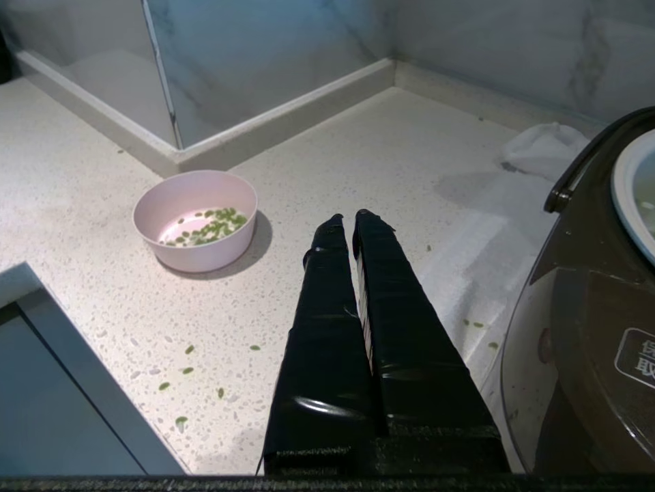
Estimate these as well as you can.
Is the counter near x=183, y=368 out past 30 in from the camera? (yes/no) no
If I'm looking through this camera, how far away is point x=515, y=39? 22.9 in from the camera.
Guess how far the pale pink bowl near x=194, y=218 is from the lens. 18.4 in from the camera.
